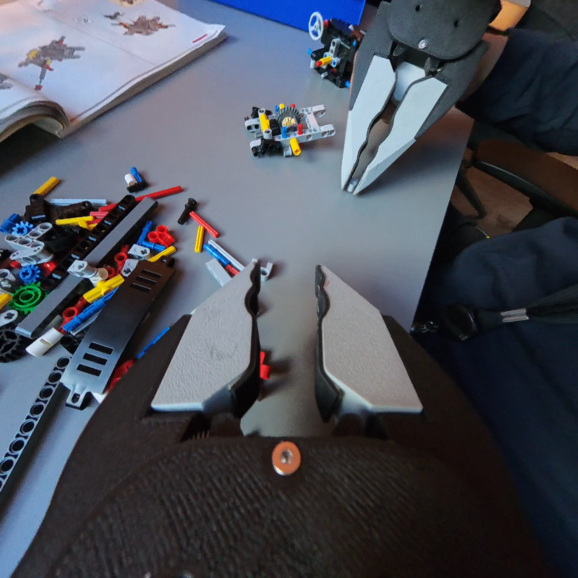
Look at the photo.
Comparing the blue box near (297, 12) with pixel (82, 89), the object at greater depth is the blue box near (297, 12).
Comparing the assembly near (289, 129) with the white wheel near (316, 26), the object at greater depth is the white wheel.
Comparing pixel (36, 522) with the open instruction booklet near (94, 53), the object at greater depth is the open instruction booklet near (94, 53).
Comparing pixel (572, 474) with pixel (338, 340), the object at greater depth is pixel (572, 474).
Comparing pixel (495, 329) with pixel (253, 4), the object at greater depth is pixel (253, 4).
